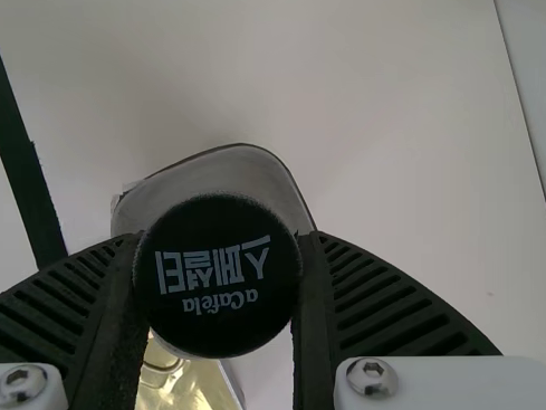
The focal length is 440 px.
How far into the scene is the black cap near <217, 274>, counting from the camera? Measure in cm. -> 9.5 centimetres.
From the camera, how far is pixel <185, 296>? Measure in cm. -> 9.4 centimetres.
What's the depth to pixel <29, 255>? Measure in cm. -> 24.8 centimetres.
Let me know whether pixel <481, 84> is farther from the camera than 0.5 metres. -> No.
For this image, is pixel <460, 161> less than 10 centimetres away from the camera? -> No.
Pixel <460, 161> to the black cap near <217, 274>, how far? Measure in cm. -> 24.0 centimetres.
